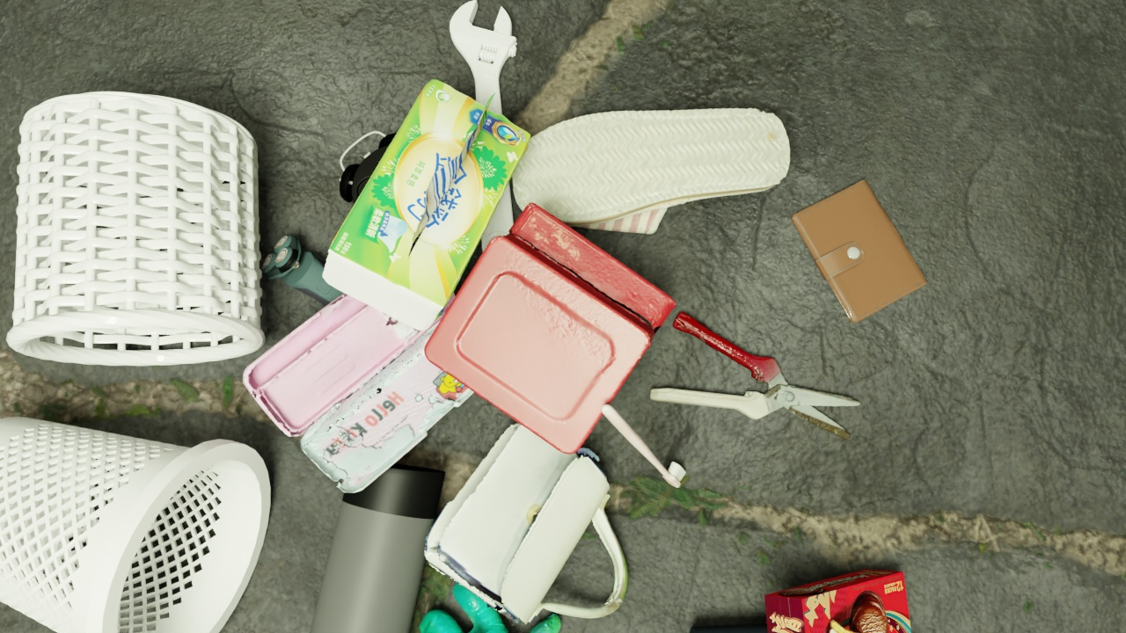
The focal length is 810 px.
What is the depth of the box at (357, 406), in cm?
71.3
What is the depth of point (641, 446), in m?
0.674
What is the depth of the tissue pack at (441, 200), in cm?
66.9
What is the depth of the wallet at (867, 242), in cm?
78.6
